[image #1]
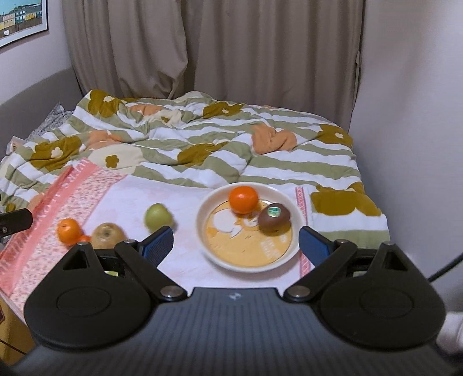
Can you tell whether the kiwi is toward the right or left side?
left
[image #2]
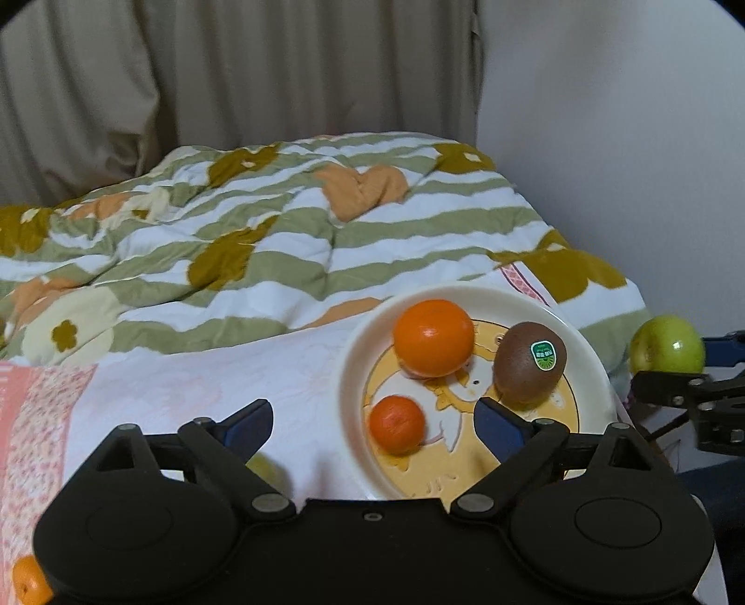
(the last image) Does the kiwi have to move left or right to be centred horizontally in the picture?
left
